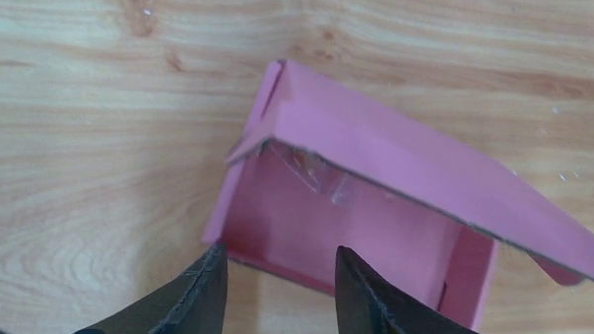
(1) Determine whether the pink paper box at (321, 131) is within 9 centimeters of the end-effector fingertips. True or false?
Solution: true
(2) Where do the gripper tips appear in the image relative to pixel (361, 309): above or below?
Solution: above
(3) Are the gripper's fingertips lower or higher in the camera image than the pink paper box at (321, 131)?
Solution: lower
